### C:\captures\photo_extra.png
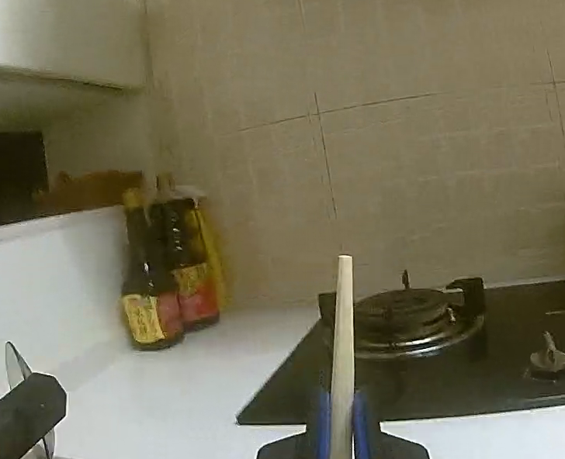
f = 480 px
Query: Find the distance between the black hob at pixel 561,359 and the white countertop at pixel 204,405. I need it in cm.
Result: 38.4
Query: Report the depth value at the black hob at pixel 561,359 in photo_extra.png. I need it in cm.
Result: 38.8
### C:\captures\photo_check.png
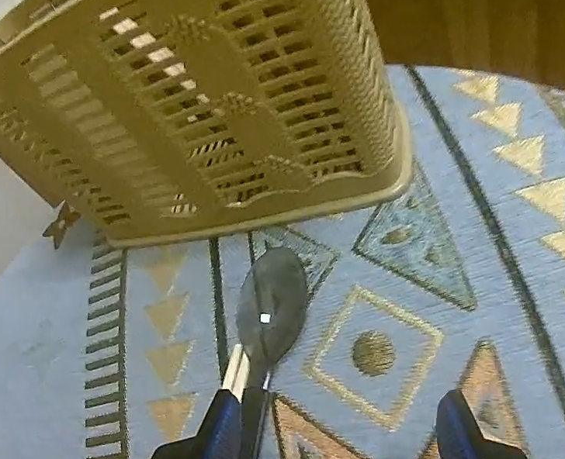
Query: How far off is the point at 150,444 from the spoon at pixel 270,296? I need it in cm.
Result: 9.1
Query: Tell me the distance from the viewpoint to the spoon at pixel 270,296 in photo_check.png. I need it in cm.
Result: 22.0
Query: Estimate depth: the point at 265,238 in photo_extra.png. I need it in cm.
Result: 95.7
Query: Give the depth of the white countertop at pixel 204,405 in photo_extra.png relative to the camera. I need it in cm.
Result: 50.8
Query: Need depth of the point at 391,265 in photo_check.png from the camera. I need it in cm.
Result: 20.4
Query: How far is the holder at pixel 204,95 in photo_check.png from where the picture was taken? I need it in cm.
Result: 17.8
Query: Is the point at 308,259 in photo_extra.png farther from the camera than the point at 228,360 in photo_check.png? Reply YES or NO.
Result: YES.
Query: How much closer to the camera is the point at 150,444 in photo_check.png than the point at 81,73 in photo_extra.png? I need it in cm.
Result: 59.8
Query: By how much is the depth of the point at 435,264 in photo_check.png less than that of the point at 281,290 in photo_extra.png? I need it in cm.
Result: 76.2
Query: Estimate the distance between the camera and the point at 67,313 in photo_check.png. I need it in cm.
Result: 27.6
